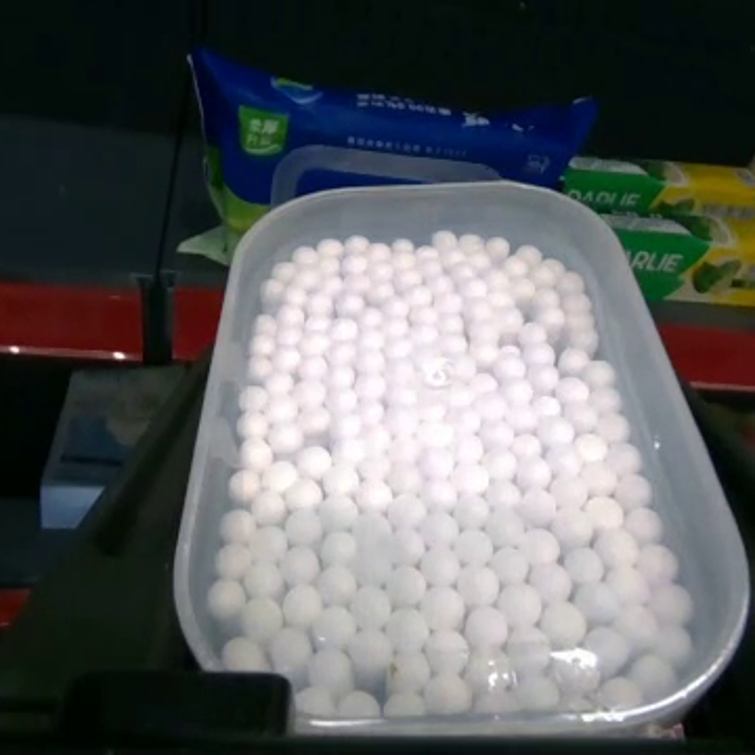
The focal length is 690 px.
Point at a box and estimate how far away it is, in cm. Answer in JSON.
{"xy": [745, 263], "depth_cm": 40.6}
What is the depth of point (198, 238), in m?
0.377
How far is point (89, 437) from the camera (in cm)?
72.1
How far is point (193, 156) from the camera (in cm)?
43.9
